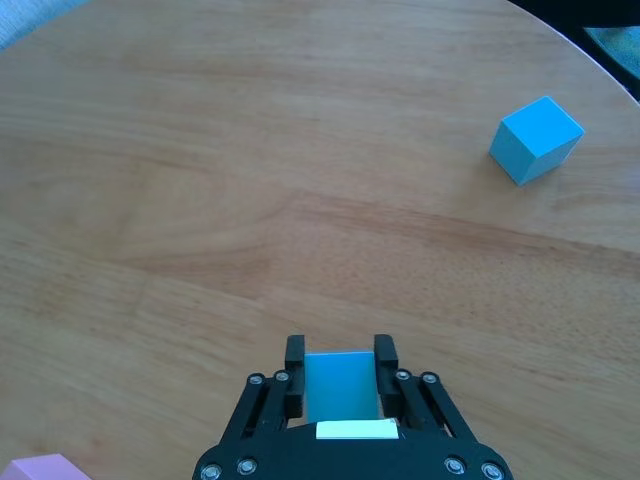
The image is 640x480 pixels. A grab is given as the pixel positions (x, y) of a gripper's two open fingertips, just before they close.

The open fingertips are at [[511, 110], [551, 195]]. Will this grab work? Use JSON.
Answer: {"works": true}

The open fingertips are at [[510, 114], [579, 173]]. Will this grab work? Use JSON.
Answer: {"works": true}

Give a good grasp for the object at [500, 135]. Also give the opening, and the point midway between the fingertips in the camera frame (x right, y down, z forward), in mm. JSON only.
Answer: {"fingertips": [[522, 103], [534, 205]], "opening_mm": 72, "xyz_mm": [125, -54, 229]}

